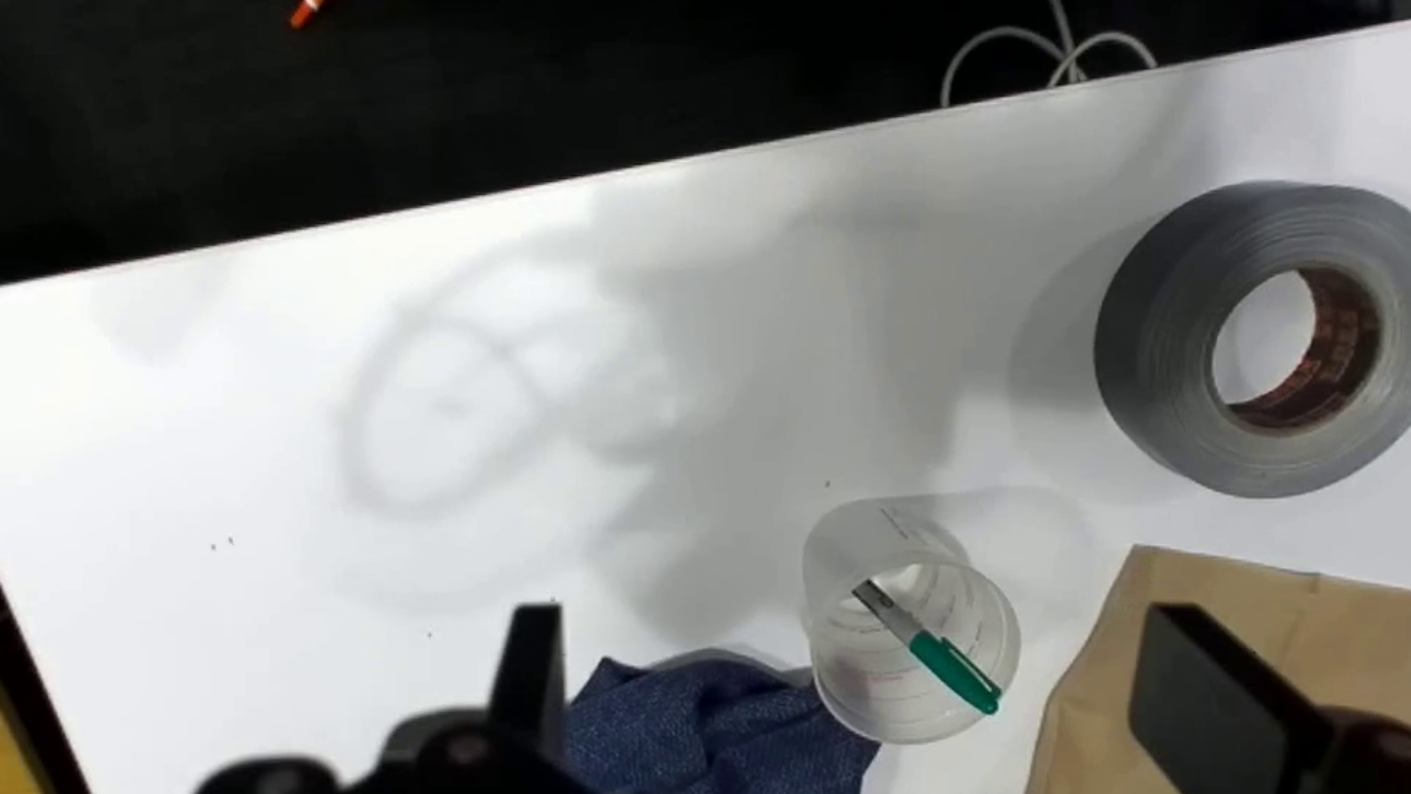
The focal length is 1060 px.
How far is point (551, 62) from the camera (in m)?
1.179
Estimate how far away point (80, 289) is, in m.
0.504
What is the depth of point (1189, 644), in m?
0.143
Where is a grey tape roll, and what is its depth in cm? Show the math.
Pixel: (1265, 446)
Edge pixels: (1275, 182), (1275, 495)
Size in the image = 495 − 182 = 313 px
Real size ≈ 14.4 cm
Distance from the camera = focal length × real size ÷ size in the image = 1060 × 14.4 ÷ 313 = 48.8 cm
